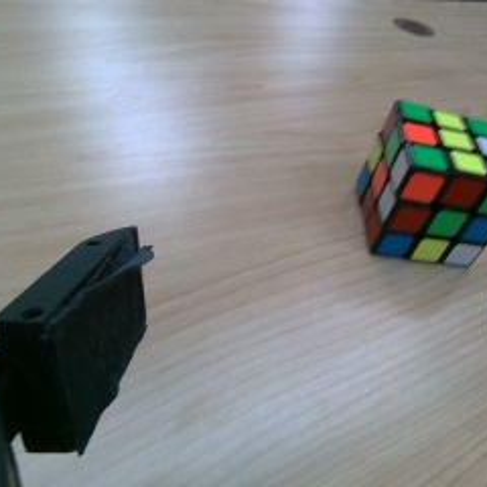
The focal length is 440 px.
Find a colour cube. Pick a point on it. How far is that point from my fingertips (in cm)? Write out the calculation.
Where the fingertips would meet: pixel (313, 272), depth ≈ 11.4 cm
Colour cube: pixel (441, 181), depth ≈ 18.9 cm
Ahead = object depth - fingertip depth = 18.9 - 11.4 = 7.5 cm
Right of the fingertips ≈ 6.1 cm
Down from the fingertips ≈ -3.4 cm
Straight-line distance = sqrt(ahead^2 + right^2 + down^2) = sqrt(7.5^2 + 6.1^2 + (-3.4)^2) = 10.2 cm
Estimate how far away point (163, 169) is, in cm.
24.1
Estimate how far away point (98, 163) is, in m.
0.234
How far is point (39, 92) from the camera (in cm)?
26.9
